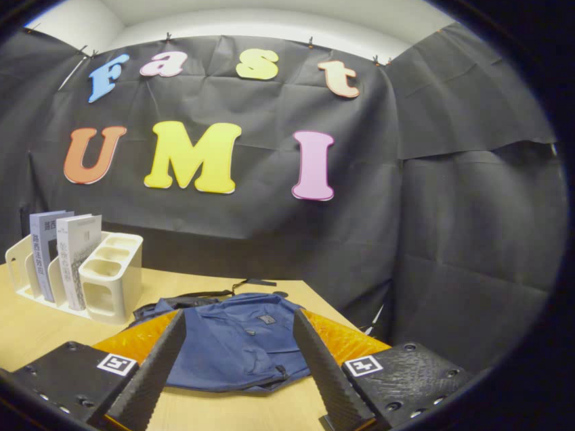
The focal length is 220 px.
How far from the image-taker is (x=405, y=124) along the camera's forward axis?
80.8 cm

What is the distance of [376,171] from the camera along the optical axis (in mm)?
870

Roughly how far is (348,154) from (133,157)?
84.9 centimetres

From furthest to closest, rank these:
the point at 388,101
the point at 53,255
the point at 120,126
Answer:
1. the point at 388,101
2. the point at 120,126
3. the point at 53,255

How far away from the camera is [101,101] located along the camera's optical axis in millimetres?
630

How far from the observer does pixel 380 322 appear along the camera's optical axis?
861 mm

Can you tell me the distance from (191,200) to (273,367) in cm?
66.8

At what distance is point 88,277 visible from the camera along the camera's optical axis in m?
0.274

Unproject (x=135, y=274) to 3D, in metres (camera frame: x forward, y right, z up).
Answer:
(0.440, -0.370, -0.164)

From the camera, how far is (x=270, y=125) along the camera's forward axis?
81.7cm

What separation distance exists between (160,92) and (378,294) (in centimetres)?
138.4

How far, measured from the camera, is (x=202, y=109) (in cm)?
76.1

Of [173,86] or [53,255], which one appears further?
[173,86]

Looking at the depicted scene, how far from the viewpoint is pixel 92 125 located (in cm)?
62.7

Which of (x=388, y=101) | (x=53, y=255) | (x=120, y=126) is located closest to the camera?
(x=53, y=255)

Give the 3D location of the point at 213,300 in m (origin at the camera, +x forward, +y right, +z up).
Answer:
(0.512, -0.184, -0.250)

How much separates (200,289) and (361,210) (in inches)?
26.93

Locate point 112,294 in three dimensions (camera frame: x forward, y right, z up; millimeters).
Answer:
(298, -324, -169)

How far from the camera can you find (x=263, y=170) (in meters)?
0.800

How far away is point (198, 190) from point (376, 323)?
102.8cm

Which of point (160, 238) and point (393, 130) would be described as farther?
point (393, 130)

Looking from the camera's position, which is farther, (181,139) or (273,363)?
(181,139)

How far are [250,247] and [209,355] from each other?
1.750 feet
